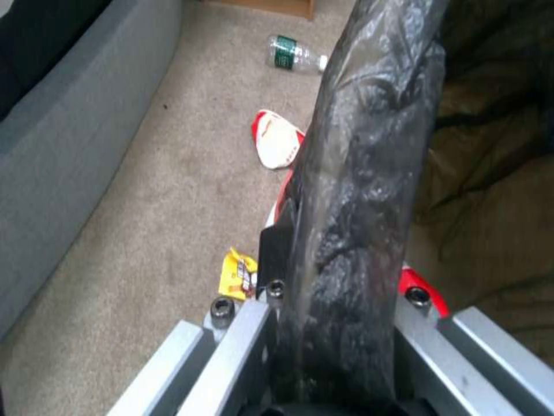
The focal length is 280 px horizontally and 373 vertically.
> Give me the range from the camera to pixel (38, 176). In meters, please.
~0.403 meters
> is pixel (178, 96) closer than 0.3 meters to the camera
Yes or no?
No
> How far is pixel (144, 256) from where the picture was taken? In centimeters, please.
~53.8 centimeters
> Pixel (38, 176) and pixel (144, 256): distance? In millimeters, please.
~192 millimeters
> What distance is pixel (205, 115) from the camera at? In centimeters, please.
~72.2 centimeters
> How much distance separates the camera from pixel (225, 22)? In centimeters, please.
~92.5 centimeters
